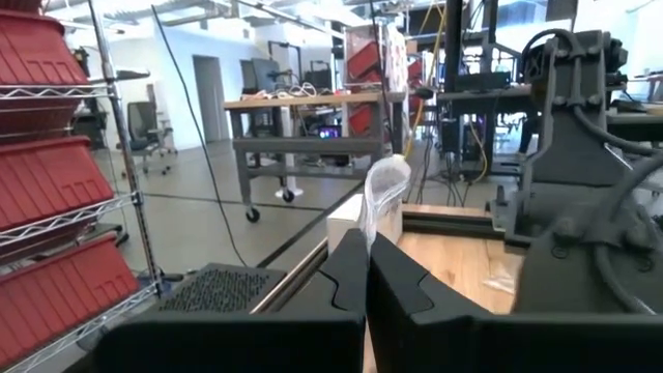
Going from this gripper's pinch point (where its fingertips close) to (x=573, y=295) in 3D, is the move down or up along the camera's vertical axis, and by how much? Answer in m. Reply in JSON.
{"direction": "down", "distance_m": 0.026}

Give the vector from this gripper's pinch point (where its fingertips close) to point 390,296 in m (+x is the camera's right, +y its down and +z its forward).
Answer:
(0.002, 0.004, -0.038)

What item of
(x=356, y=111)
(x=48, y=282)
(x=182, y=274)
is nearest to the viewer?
(x=48, y=282)

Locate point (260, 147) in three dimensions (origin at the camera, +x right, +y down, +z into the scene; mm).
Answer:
(-601, -344, 2741)

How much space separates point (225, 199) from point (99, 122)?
1.824m

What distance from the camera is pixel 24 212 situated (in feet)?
2.764

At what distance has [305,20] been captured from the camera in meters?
5.051

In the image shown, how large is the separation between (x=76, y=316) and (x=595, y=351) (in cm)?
128.1

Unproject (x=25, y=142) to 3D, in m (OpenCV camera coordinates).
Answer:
(-0.887, -0.136, 0.953)

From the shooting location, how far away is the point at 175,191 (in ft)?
12.934

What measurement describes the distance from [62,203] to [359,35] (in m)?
3.556

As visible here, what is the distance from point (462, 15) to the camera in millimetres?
997

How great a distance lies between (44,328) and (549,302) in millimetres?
1219

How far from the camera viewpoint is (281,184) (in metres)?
3.505

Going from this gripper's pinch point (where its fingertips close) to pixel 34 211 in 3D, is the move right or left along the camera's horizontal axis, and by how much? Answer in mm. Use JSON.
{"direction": "left", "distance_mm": 787}

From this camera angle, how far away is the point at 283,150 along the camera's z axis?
8.775 ft

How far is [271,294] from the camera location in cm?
47.9

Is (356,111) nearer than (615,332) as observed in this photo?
No

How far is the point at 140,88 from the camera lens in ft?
17.431

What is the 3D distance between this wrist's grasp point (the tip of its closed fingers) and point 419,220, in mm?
642

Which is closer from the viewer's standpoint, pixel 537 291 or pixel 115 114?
pixel 537 291

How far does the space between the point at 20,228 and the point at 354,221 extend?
852 millimetres

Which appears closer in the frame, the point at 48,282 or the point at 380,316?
the point at 380,316

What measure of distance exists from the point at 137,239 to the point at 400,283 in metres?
3.135

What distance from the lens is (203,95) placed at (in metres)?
5.328

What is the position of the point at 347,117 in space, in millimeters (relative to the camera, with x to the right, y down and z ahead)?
(150, -816, 3797)

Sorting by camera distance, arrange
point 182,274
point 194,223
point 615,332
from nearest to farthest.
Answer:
point 615,332 → point 182,274 → point 194,223
